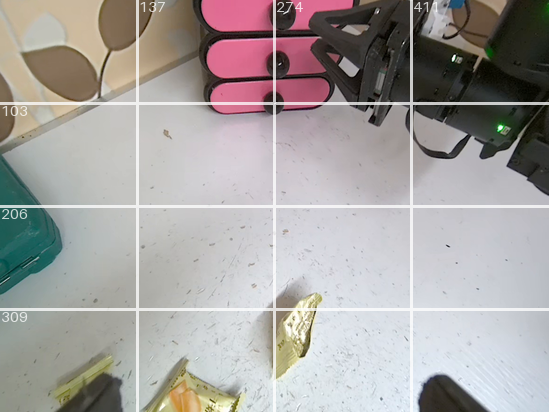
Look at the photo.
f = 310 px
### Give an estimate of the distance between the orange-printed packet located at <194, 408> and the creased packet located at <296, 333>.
111 millimeters.

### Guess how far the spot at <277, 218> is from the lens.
406 millimeters.

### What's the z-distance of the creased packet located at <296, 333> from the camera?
307 millimeters.

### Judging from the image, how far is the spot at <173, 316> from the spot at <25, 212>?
178 millimeters.

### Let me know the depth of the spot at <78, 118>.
456 millimeters.

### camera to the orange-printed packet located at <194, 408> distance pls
278 millimeters.

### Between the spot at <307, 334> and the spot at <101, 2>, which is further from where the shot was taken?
The spot at <101, 2>.

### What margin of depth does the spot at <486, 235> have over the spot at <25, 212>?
110 millimeters.

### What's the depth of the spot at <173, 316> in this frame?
334 millimeters.

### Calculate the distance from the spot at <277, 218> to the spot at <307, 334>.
144 millimeters.

